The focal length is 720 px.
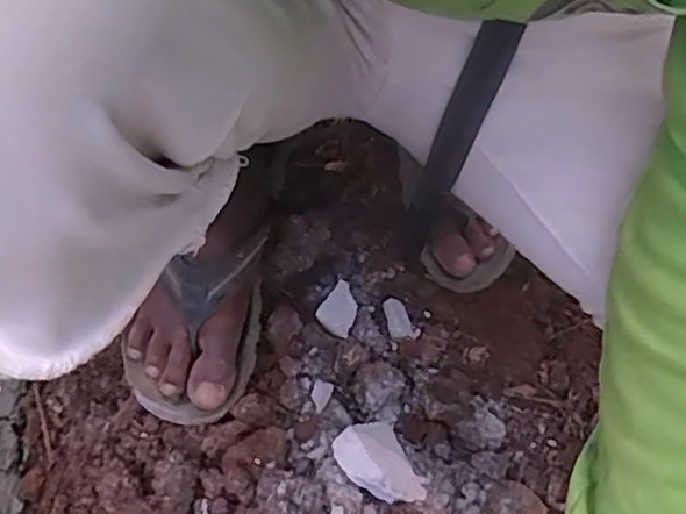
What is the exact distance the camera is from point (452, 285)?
70.0cm

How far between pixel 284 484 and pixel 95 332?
1.031 feet

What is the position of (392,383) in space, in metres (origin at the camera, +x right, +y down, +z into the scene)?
(0.043, 0.110, 0.621)

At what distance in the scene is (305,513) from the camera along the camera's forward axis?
0.51 metres

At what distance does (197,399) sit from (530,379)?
1.025 ft

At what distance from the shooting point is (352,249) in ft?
2.26

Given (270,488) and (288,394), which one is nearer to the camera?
(270,488)

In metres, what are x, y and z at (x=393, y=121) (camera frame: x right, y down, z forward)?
(0.033, -0.089, 0.472)

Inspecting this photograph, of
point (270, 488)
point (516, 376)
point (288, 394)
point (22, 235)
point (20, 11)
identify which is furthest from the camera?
point (516, 376)

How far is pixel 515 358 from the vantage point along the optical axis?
68.0 cm

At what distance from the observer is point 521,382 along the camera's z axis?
66.7 cm

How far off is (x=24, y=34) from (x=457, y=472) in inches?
21.19

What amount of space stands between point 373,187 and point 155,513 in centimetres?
35.1

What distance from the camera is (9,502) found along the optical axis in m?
0.64

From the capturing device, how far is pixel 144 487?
1.828 feet

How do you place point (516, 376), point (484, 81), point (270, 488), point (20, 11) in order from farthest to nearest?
point (516, 376)
point (270, 488)
point (484, 81)
point (20, 11)

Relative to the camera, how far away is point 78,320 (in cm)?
23.1

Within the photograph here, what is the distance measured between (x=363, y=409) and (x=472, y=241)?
19.9 centimetres

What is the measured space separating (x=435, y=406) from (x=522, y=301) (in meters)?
0.17

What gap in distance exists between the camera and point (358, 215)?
69.7 cm

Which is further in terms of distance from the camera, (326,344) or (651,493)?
(326,344)

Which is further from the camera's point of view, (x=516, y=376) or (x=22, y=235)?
(x=516, y=376)

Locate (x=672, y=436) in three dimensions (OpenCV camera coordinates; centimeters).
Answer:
(14.5, 7.9, 31.5)
